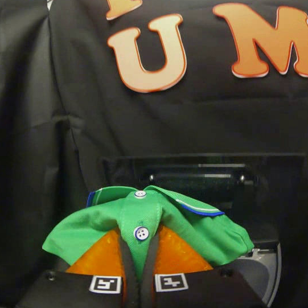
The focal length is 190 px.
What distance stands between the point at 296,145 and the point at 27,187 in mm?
1035

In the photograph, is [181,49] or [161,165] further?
[181,49]

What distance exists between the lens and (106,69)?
0.697 m

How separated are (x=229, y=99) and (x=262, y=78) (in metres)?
0.146

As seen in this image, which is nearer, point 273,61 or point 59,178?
point 273,61

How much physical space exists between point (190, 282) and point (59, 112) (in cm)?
84.3

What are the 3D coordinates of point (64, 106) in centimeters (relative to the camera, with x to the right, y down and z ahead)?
(-40.0, -24.4, 74.8)

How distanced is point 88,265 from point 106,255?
1.4 cm

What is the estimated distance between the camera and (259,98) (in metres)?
0.508

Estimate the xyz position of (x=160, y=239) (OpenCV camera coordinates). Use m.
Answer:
(0.005, 0.066, 0.114)

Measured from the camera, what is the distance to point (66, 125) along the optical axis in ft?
2.485

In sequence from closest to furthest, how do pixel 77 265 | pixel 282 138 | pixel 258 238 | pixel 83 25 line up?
1. pixel 77 265
2. pixel 258 238
3. pixel 282 138
4. pixel 83 25

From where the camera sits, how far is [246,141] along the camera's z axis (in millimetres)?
580

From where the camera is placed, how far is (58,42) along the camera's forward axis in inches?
26.77

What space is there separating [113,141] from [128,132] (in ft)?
0.319

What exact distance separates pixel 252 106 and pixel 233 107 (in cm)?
6.5

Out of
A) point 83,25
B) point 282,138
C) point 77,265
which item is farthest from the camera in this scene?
point 83,25

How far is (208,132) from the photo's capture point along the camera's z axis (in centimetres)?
62.7

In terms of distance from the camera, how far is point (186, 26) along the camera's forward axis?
0.501m

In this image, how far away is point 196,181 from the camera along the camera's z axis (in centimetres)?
31.1

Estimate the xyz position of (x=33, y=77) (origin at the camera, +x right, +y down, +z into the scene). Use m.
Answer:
(-0.522, -0.387, 0.626)

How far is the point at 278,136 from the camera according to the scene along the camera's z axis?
0.525 meters

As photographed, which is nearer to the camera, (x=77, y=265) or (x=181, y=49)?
(x=77, y=265)
